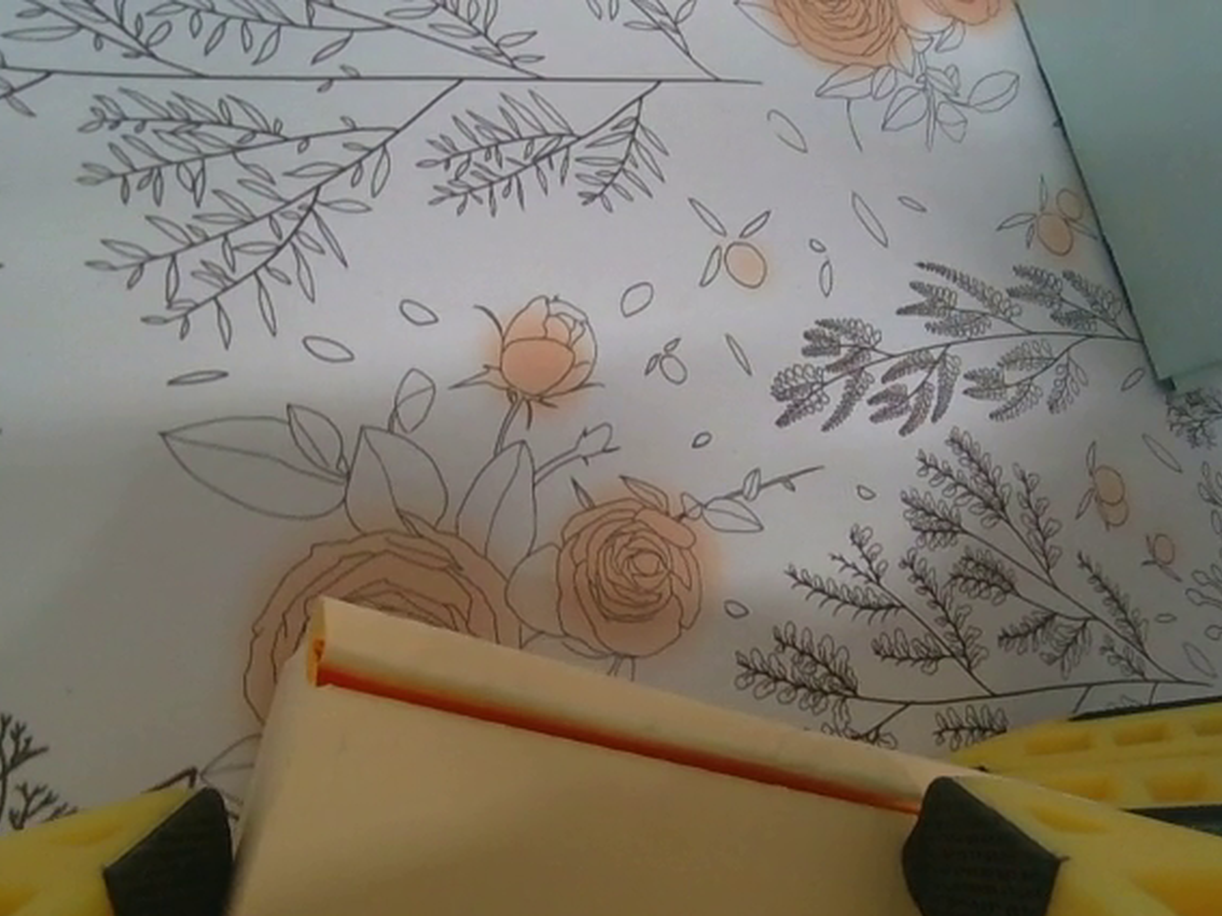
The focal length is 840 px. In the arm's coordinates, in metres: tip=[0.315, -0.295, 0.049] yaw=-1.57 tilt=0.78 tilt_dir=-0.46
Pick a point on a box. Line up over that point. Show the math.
Box: pixel (576, 820)
Spot straight below the gripper: (577, 825)
Offset right in the image ≈ -0.005 m
Offset up in the image ≈ 0.002 m
Image right, in the arm's axes = (cos(yaw), sin(yaw)) = (cos(-1.57), sin(-1.57)) = (0.001, -1.000)
Image up, in the arm's axes = (-sin(yaw), cos(yaw)) = (1.000, 0.001)
Move = offset right × image right + offset up × image up = -0.005 × (0.001, -1.000) + 0.002 × (1.000, 0.001) = (0.002, 0.005) m
Target = tip + move = (0.315, -0.295) + (0.002, 0.005) = (0.317, -0.290) m
Length of the move = √(0.002² + 0.005²) = 0.005 m
Lined up before moving (within 0.02 m)? 0.005 < 0.02, so yes
